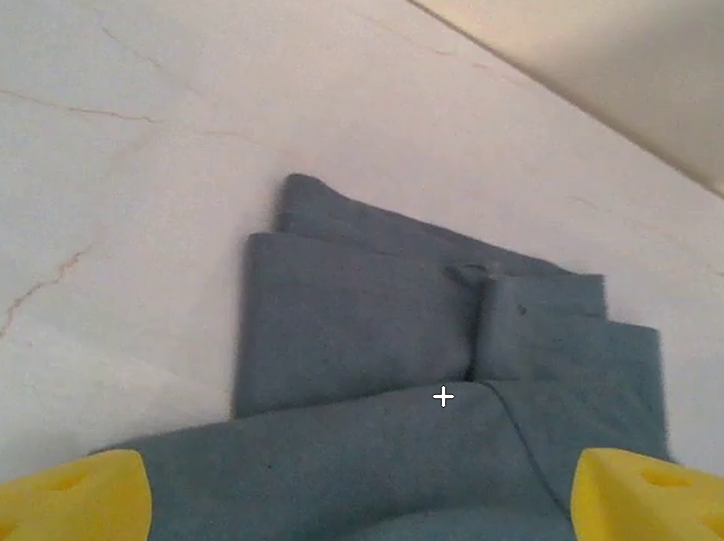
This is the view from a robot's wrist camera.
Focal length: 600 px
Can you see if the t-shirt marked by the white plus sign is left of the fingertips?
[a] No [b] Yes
a
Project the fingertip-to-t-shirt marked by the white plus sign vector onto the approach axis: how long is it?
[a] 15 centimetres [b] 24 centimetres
a
